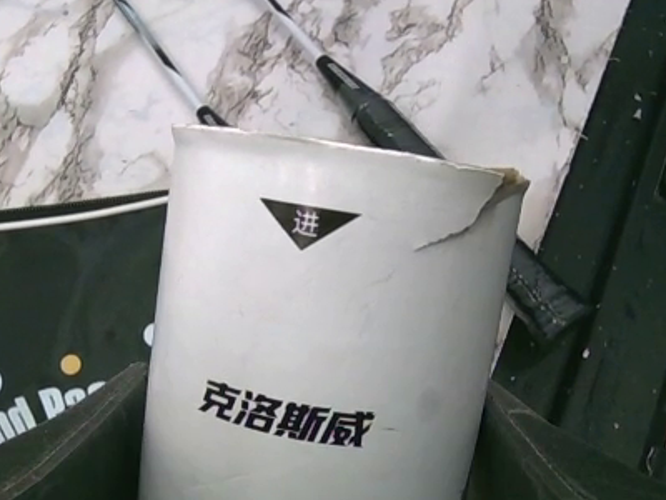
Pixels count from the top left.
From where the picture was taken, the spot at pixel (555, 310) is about 300 mm away.
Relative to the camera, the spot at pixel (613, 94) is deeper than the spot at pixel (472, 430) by 271 mm.
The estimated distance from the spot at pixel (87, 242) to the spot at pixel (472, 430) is 233 mm.
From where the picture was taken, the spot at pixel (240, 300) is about 91 mm away.
